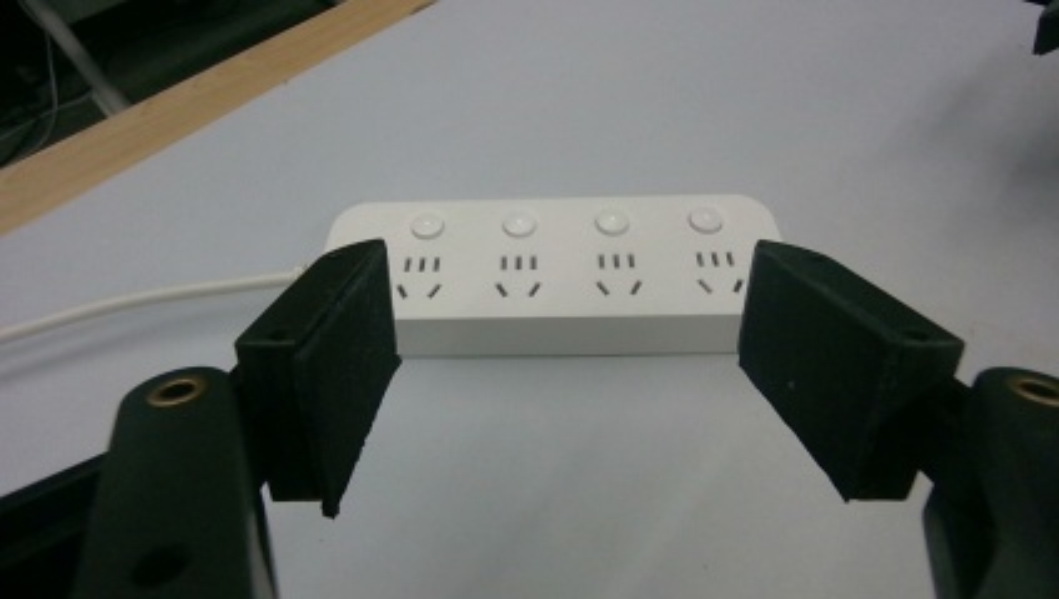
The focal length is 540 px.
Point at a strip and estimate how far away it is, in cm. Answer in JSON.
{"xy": [550, 278], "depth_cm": 23.4}
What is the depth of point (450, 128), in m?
0.345
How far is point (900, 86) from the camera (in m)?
0.346
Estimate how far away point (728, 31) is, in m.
0.393
